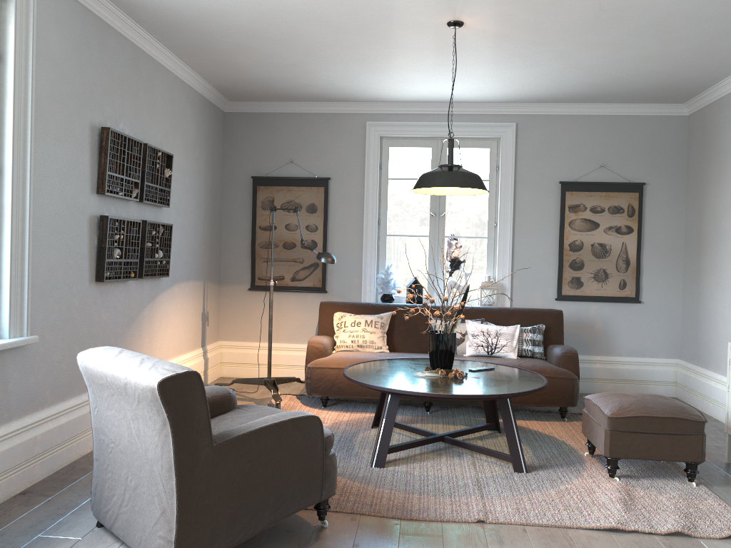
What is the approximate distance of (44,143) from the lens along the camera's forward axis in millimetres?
3358

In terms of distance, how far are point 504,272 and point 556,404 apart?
164 centimetres

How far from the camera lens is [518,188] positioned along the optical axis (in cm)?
609

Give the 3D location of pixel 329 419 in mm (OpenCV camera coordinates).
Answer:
(-267, 1111, 4687)

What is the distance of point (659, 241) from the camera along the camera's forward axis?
5.98 meters

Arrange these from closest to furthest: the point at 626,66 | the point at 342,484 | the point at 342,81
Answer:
the point at 342,484, the point at 626,66, the point at 342,81

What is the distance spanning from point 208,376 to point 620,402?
3.76 meters

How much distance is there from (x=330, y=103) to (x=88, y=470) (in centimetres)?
400

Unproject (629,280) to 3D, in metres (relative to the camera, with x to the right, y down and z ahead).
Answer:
(2.49, 0.10, 5.97)

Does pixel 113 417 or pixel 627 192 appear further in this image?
pixel 627 192

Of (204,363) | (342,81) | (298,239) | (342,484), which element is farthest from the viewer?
(298,239)

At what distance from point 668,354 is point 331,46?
13.7ft

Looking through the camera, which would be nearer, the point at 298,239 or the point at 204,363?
the point at 204,363

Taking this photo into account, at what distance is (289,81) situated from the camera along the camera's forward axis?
549 centimetres

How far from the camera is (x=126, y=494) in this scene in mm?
2547

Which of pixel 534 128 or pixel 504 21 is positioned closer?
pixel 504 21

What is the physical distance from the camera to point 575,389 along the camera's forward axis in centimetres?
481

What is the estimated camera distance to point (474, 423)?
4733 mm

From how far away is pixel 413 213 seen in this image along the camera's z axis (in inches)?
245

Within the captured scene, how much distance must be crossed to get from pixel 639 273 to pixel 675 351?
815 millimetres

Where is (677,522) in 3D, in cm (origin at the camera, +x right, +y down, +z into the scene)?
(144, 117, 292)

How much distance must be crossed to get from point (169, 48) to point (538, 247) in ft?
12.1

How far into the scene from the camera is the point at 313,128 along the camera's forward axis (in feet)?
20.5
